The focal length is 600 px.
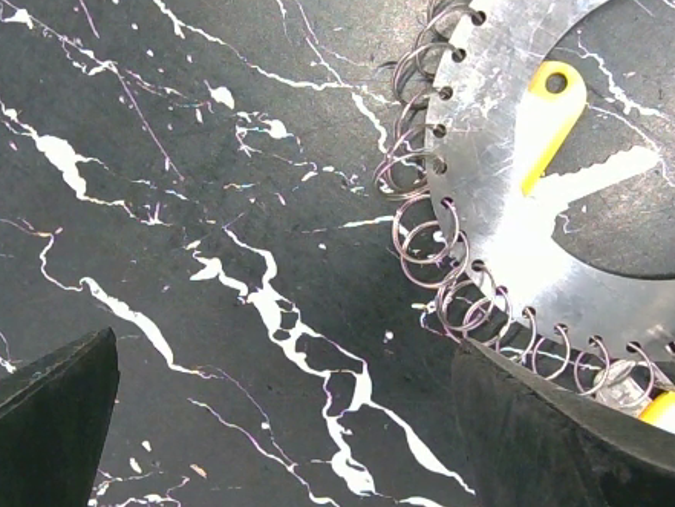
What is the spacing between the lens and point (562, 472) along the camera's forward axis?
91 millimetres

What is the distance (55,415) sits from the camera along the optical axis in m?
0.106

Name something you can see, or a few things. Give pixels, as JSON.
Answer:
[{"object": "keyring", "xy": [485, 193]}]

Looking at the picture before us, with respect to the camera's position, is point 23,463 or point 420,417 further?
point 420,417

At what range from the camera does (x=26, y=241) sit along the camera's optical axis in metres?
0.229

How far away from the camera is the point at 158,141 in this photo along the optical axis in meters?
0.213

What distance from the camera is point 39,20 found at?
0.692 feet

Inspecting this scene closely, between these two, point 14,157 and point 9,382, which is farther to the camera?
point 14,157

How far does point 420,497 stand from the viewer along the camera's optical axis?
0.225 meters

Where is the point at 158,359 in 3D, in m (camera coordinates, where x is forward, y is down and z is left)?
(0.231, 0.042, 0.071)

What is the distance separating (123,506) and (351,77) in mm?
199

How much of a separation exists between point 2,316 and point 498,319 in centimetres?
19.7

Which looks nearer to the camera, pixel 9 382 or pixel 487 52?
pixel 9 382

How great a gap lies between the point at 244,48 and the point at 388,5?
0.161 ft

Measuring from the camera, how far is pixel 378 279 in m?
0.211

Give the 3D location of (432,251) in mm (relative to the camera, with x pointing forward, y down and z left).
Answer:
(206, 0, -32)

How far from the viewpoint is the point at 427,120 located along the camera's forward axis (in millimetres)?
198

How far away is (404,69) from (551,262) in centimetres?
7.7
